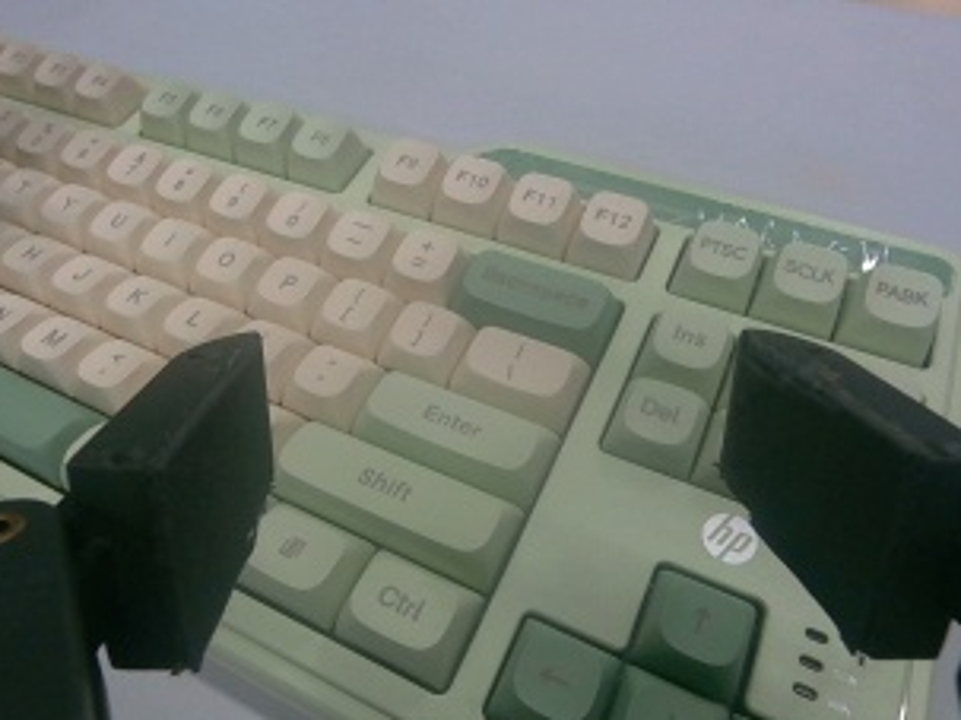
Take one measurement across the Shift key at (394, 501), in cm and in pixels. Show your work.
Physical size ≈ 1.6 cm
Edge pixels: (377, 540), (412, 465)
Apparent size = √((412 − 377)² + (540 − 465)²) = 83 px
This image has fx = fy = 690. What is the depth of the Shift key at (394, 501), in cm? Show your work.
Distance from the camera = focal length × physical size ÷ apparent size = 690 × 1.6 ÷ 83 = 13.3 cm
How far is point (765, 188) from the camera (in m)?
0.228
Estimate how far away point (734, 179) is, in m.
0.231
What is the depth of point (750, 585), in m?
0.124
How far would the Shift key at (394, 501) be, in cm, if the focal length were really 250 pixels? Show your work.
Distance from the camera = focal length × physical size ÷ apparent size = 250 × 1.6 ÷ 83 = 4.8 cm
